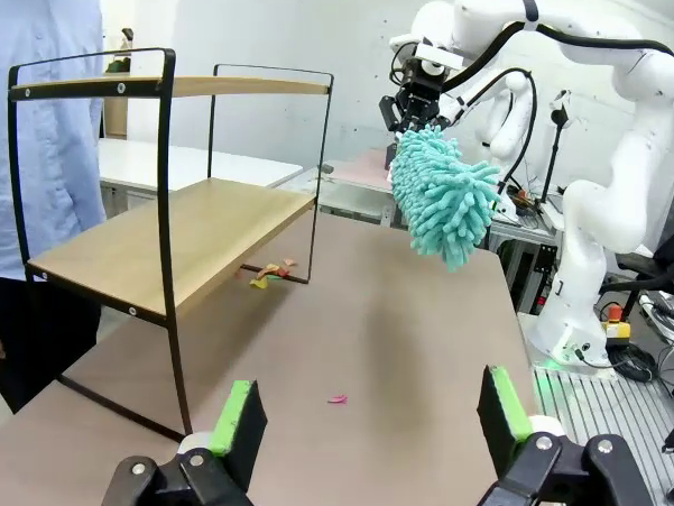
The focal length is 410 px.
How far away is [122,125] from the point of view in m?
2.022

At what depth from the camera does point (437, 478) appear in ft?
1.220

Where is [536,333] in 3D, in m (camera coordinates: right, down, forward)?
(0.469, 0.188, 0.863)

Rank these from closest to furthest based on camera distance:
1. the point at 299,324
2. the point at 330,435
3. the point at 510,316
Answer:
1. the point at 330,435
2. the point at 299,324
3. the point at 510,316

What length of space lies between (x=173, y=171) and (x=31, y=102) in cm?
85.0

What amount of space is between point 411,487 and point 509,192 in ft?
6.656

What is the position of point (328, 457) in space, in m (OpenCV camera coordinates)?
(-0.010, 0.212, 0.387)

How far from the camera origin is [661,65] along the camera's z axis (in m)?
0.542

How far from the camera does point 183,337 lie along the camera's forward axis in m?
0.535

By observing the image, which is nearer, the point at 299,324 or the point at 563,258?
the point at 299,324

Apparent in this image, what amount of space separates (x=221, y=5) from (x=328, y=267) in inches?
77.63

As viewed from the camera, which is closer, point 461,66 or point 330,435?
point 330,435

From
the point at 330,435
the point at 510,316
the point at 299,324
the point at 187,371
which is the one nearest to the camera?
the point at 330,435

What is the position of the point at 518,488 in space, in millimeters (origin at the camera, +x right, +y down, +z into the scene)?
(40, 52, 73)

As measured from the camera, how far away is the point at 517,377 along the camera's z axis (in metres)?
0.543

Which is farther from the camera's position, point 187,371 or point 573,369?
point 573,369

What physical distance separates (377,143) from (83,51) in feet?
10.098

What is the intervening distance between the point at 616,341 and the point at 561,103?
163.3 centimetres

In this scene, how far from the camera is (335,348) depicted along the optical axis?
1.846 ft

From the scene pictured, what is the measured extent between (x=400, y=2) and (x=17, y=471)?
3.688m

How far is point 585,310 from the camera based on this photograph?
0.785 m

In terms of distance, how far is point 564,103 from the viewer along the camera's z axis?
6.513ft

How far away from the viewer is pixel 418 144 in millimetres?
485
